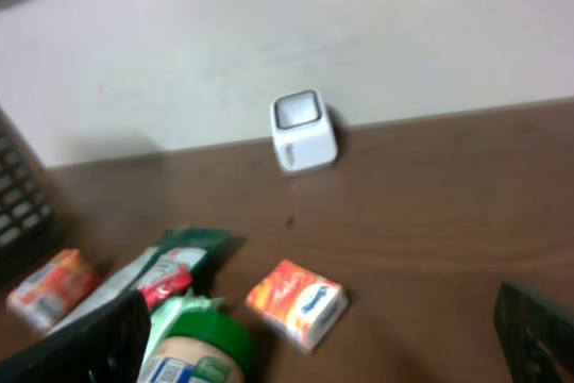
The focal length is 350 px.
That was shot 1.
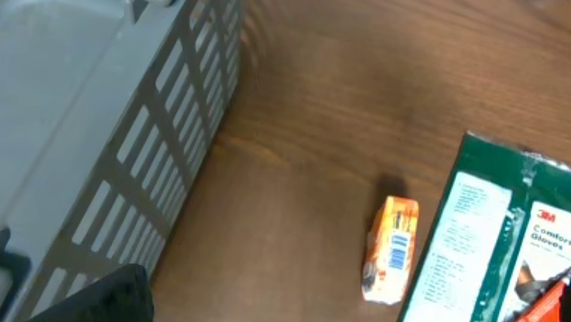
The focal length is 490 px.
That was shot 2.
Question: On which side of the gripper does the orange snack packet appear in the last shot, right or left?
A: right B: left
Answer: A: right

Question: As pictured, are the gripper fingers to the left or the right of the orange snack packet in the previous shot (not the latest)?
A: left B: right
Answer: B: right

